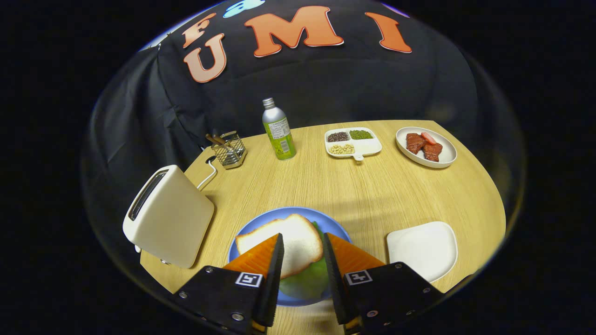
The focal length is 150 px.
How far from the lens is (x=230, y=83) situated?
0.56 m

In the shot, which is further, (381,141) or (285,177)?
(381,141)

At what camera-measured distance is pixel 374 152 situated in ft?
1.25

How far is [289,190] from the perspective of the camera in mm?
352

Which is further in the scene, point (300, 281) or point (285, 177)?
point (285, 177)

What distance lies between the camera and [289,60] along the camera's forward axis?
1.481 feet

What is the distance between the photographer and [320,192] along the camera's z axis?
330mm

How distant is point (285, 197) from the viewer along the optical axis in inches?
13.25

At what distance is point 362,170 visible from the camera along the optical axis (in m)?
0.36

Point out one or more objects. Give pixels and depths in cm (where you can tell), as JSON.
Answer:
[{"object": "cream toaster", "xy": [168, 217]}, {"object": "blue plate", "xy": [253, 223], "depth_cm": 25.4}, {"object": "white tray", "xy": [421, 248]}, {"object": "wire basket", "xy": [228, 149]}, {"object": "white plate", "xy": [426, 147], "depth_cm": 33.2}, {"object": "green-labelled metal bottle", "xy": [277, 130], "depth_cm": 38.3}]

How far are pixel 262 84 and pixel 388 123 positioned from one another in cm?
58.5

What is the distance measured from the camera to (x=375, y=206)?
0.27m

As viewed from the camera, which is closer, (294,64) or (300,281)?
(300,281)

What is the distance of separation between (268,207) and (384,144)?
398 millimetres

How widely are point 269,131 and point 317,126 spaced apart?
0.29 m

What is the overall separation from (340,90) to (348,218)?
566mm

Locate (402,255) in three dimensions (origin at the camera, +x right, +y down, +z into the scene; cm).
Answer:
(16.1, 14.9, 16.9)

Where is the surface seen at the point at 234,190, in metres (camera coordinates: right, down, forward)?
(-0.185, 0.054, 0.387)
